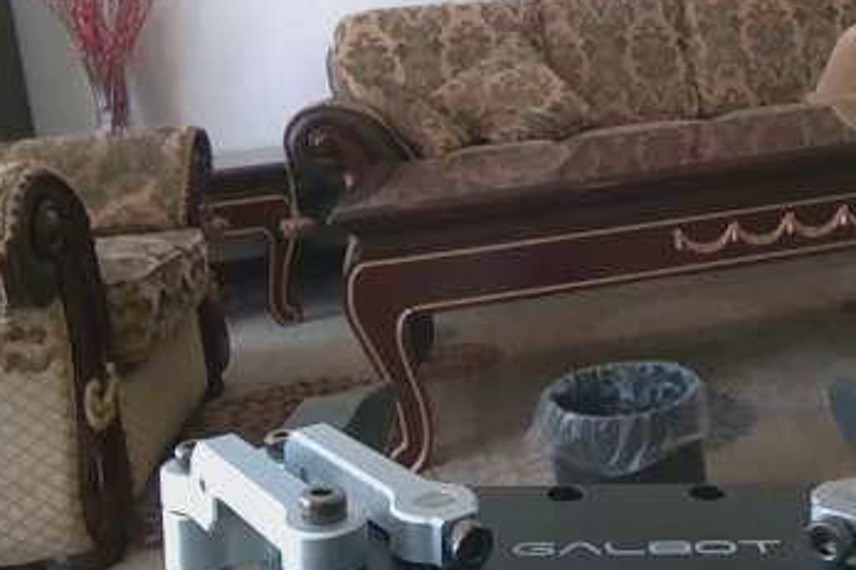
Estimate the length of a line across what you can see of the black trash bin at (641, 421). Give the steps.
Real size ≈ 23.3 cm
Edge pixels: (534, 421), (706, 421)
Size in pixels = 706 - 534 = 172 px
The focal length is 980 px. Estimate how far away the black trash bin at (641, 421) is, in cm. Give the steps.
Distance from the camera = focal length × real size / size in pixels = 980 × 23.3 / 172 = 132.8 cm
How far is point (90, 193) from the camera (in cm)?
217.5
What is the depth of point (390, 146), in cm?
290.3
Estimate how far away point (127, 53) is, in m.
3.48
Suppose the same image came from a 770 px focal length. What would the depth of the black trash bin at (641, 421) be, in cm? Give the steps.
Distance from the camera = focal length × real size / size in pixels = 770 × 23.3 / 172 = 104.3 cm
